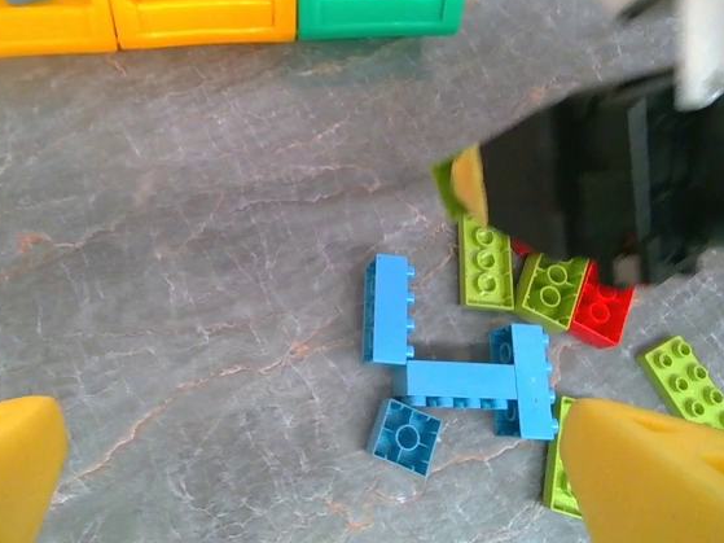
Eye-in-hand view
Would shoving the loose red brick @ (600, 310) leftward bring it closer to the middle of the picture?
yes
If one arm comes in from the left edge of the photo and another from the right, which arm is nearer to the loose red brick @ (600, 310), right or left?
right
